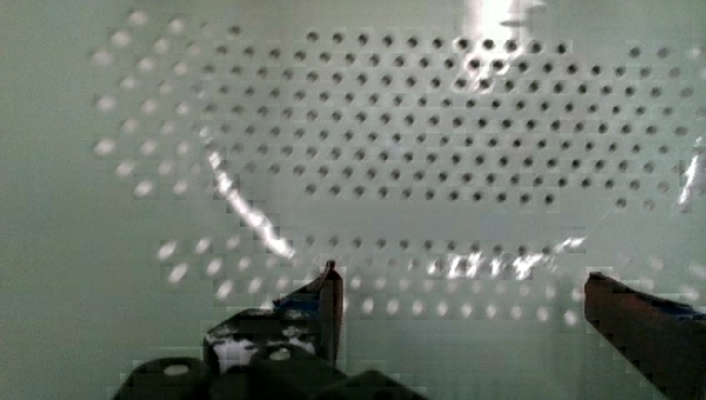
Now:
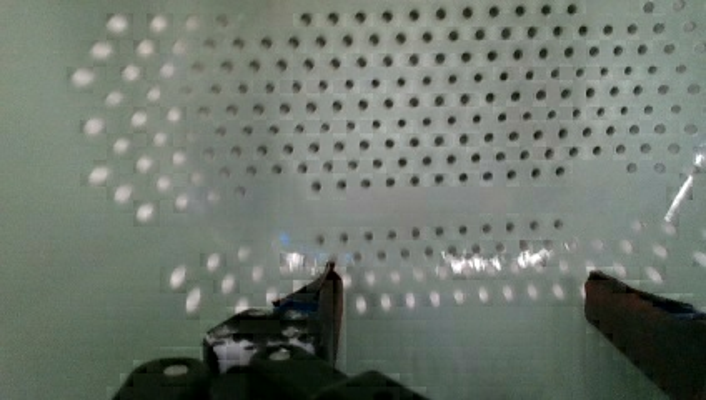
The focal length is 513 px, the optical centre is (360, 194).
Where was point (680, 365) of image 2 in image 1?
on the gripper
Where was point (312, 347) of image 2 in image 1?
on the gripper
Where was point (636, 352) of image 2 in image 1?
on the gripper
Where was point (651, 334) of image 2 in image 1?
on the gripper
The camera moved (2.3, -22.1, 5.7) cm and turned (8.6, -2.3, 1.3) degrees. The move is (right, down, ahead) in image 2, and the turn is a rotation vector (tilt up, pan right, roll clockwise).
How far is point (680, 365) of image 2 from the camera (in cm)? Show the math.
In image 1: it moves with the camera, so can't triangulate
Depth by eye ~ 12.2 cm
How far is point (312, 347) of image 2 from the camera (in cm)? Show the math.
In image 1: it moves with the camera, so can't triangulate
Depth by eye ~ 11.0 cm
